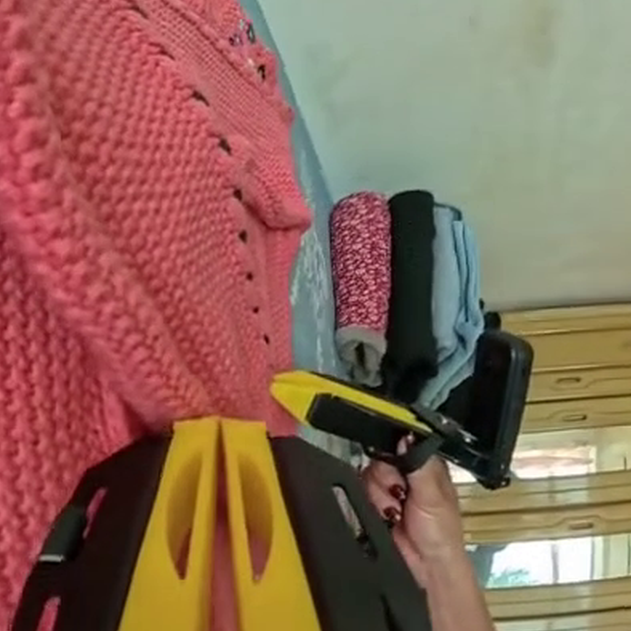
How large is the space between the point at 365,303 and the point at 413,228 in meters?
0.235

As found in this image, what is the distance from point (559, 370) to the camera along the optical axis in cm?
167.1

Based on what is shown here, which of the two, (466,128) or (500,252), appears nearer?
(466,128)

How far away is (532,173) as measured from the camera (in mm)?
1156

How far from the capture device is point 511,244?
1.466 m

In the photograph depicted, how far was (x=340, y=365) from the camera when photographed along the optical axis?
911mm

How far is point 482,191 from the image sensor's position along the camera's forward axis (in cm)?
122.6

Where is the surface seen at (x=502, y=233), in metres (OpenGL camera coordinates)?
(0.591, 0.279, -1.408)

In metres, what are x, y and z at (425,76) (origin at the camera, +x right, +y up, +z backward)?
(0.235, 0.492, -0.878)

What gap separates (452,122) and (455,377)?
569 millimetres

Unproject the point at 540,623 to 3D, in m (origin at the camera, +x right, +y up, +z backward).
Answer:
(0.924, -1.067, -1.339)

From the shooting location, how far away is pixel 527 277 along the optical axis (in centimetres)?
166.9

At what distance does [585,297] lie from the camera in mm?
1800

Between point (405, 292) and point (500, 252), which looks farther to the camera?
point (500, 252)

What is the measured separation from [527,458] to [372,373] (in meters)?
0.997

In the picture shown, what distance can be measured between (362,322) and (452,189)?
1.868ft

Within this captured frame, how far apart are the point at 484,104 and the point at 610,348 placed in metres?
1.217

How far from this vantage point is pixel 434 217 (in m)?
1.025

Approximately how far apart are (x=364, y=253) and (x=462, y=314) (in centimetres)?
23.2

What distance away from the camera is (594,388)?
161.3 cm
